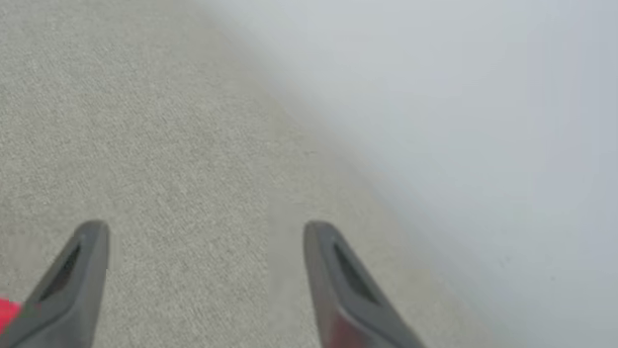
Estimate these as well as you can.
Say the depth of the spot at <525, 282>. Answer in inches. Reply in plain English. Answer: The depth of the spot at <525, 282> is 22.5 inches.
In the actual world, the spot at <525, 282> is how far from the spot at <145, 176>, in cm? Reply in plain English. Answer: Going straight from the spot at <525, 282> to the spot at <145, 176> covers 42.3 centimetres.
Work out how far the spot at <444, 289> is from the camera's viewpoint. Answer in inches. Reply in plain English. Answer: Measured from the camera, the spot at <444, 289> is 16.9 inches away.
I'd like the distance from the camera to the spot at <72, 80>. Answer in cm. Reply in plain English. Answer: Along the camera's viewing axis, the spot at <72, 80> is 39.6 centimetres out.
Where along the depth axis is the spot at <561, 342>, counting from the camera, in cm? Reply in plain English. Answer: The spot at <561, 342> lies at roughly 56.1 centimetres from the camera.
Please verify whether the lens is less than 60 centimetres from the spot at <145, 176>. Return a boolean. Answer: True
